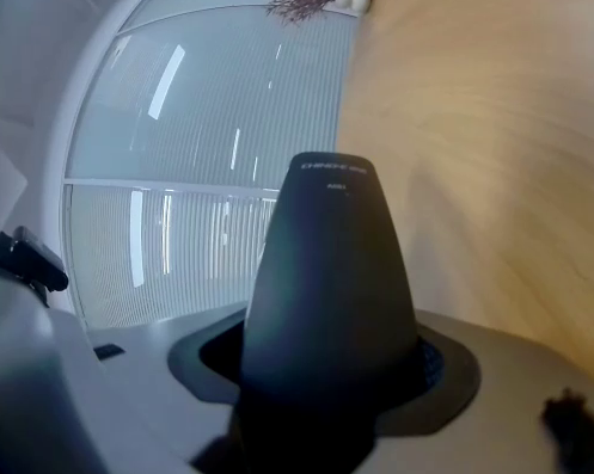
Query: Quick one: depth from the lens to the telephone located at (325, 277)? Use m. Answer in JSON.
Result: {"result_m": 0.097}
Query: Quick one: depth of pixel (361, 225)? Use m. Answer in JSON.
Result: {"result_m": 0.107}
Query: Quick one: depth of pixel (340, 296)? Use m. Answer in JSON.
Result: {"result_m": 0.091}
